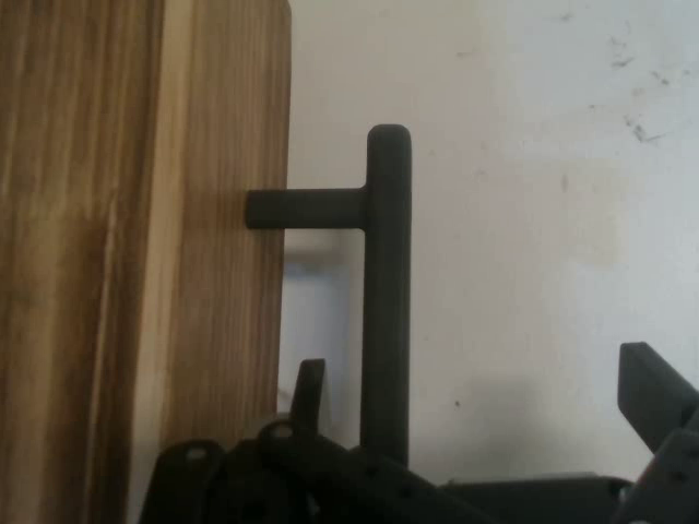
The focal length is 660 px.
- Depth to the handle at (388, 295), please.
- Roughly 206 mm.
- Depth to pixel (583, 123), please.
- Roughly 273 mm.
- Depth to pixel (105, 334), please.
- Roughly 149 mm.
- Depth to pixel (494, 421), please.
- Roughly 259 mm.
